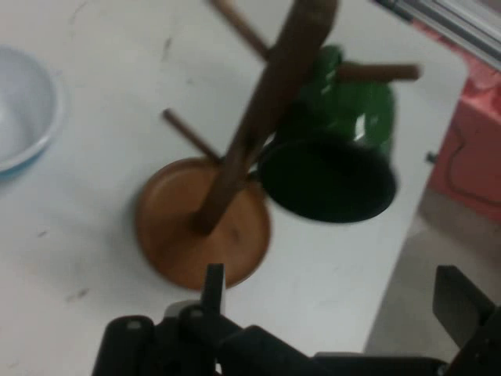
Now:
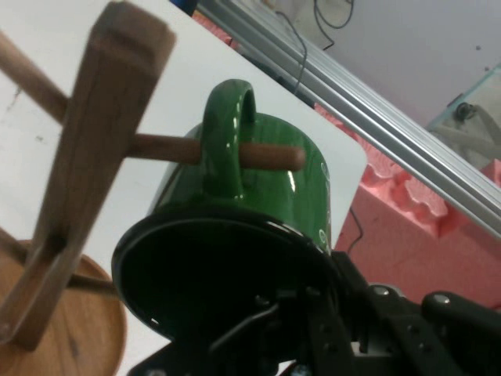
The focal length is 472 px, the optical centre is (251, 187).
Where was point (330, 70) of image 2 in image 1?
out of view
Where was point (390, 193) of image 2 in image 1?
[492, 103]
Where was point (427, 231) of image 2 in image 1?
out of view
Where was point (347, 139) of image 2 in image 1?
[447, 52]
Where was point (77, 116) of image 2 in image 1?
[279, 56]
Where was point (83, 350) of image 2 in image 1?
[244, 235]
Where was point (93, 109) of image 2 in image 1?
[290, 50]
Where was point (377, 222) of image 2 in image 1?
[479, 134]
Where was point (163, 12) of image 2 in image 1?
out of view
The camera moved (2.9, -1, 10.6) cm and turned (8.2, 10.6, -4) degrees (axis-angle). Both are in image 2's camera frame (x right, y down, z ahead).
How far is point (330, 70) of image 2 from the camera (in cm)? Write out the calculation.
In image 1: out of view, so can't triangulate
Depth ≈ 87.1 cm
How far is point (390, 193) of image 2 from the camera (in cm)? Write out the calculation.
In image 1: (492, 103)
Lens distortion: small
Corrected for the turn = (492, 103) rotated by (-8.2, -10.6, 4) degrees = (391, 188)
Shift in y = 188 - 193 = -5 px, too small to triangulate
Depth ≈ 108.8 cm
